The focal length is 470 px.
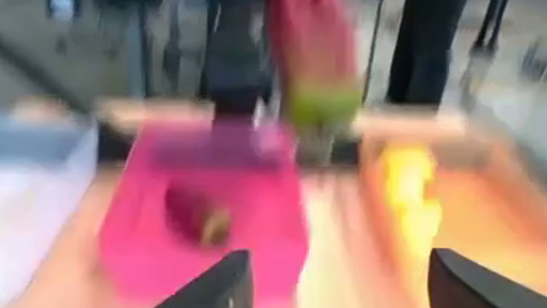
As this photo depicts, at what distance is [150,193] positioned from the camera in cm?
57.5

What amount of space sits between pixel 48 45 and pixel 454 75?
2.85m

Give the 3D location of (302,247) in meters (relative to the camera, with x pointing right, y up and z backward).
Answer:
(0.025, -0.080, -0.401)

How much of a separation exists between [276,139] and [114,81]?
2.56 m

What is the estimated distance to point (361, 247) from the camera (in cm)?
51.1

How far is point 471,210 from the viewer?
1.890ft

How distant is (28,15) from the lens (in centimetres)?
386.0

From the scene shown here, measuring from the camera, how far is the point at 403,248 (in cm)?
46.7

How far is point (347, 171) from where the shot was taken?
0.65 metres

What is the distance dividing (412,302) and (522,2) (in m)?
4.95

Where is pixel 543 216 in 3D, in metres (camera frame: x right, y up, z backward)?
(0.297, -0.069, -0.506)

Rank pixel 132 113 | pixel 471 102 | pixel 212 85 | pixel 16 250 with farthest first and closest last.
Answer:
pixel 471 102, pixel 132 113, pixel 212 85, pixel 16 250

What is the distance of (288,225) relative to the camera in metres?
0.51

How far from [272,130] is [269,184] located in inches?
2.69

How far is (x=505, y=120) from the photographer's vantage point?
2.85 metres

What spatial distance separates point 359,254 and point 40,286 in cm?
31.6

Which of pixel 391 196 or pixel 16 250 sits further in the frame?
pixel 391 196

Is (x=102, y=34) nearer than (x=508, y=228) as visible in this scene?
No

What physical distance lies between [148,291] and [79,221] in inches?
6.14

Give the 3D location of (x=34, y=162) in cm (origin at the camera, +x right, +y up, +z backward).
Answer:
(-30.5, -1.2, -61.8)

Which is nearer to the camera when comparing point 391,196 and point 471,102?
point 391,196

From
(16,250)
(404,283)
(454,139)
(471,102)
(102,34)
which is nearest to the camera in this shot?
(16,250)

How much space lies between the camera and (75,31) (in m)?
3.68
